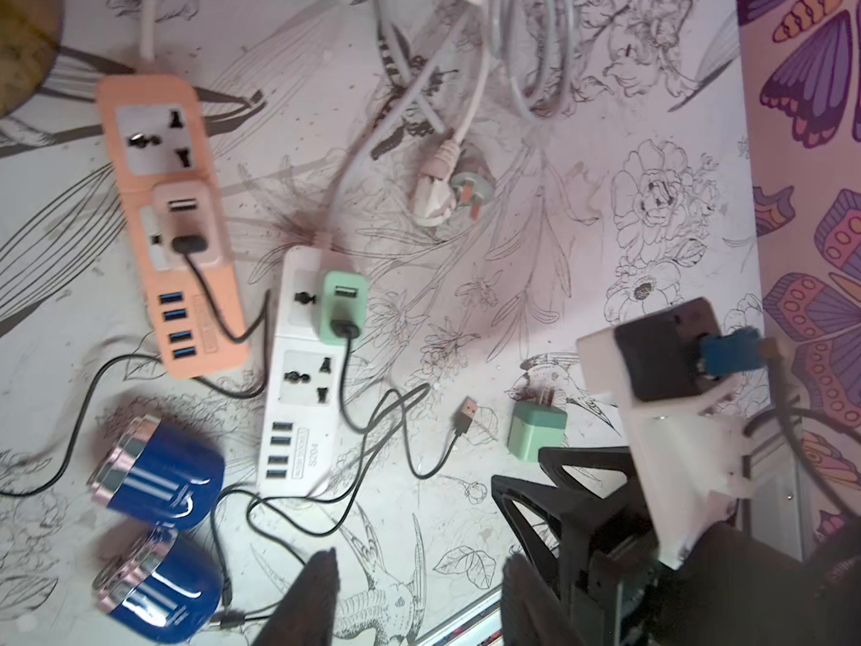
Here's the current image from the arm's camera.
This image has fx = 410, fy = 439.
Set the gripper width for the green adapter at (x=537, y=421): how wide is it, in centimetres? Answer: Approximately 4.7 cm.
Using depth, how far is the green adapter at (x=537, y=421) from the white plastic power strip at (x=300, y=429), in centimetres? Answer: Approximately 19.7 cm.
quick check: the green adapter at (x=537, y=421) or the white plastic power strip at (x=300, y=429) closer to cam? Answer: The white plastic power strip.
